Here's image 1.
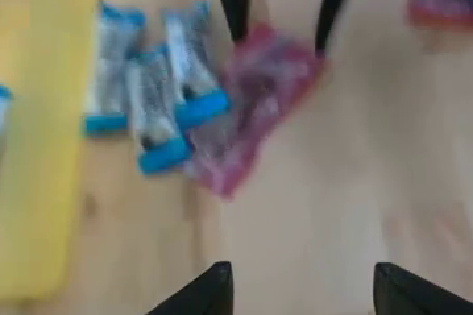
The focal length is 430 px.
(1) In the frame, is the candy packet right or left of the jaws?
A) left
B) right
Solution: A)
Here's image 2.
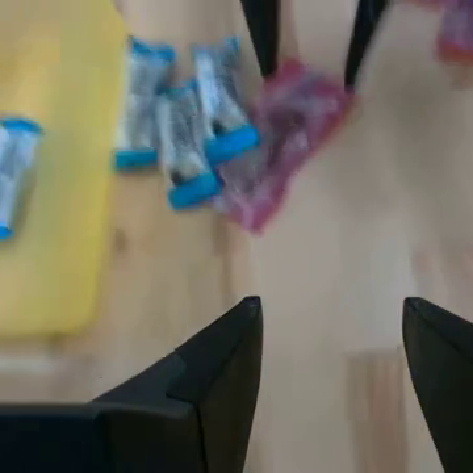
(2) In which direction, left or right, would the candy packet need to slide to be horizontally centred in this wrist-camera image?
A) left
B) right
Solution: B)
